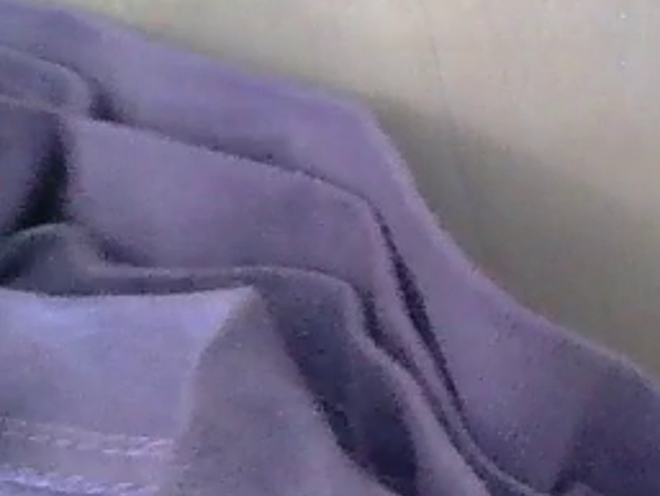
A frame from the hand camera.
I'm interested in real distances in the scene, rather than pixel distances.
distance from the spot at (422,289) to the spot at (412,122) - 2 centimeters
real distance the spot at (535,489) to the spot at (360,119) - 5 centimeters
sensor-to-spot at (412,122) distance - 12 centimeters
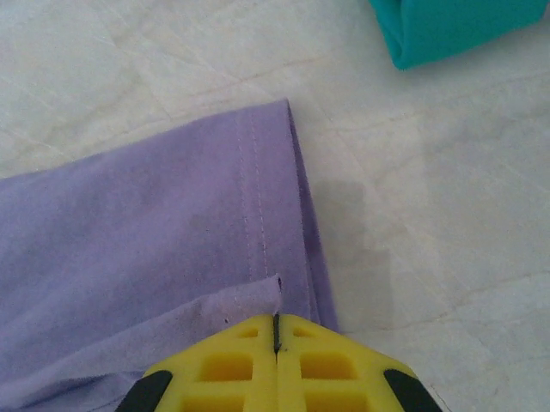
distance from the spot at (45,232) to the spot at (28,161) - 4 centimeters
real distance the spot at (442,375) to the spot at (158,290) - 12 centimeters
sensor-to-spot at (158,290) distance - 14 centimeters
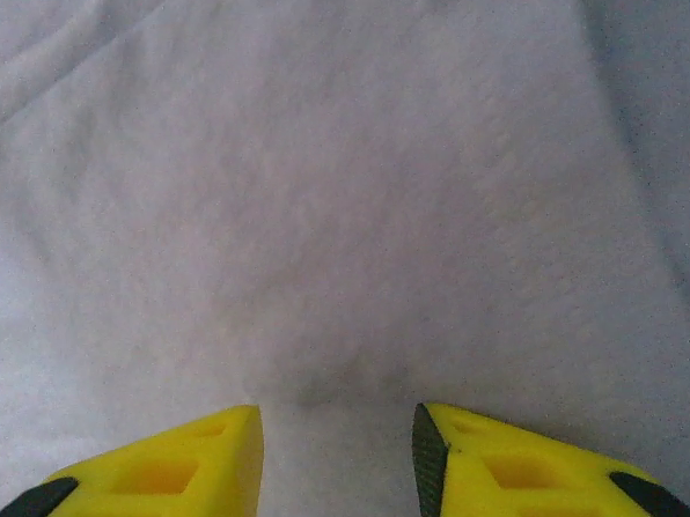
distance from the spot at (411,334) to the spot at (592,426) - 4 centimeters
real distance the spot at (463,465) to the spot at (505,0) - 8 centimeters
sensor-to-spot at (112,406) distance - 13 centimeters
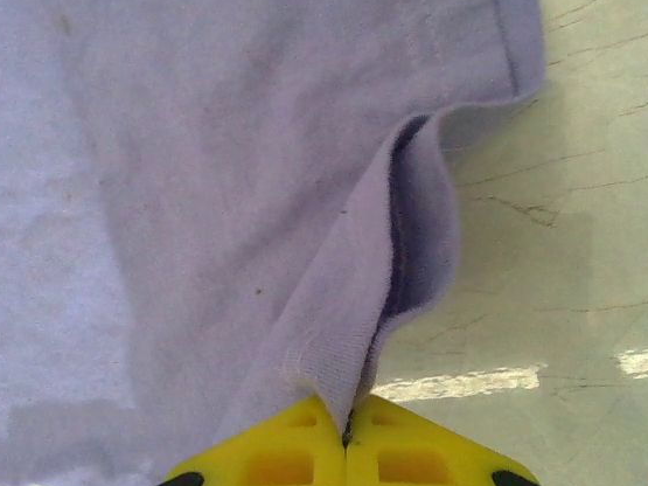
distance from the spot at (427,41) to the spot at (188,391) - 14 centimeters
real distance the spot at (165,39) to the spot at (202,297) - 8 centimeters
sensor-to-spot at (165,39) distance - 14 centimeters
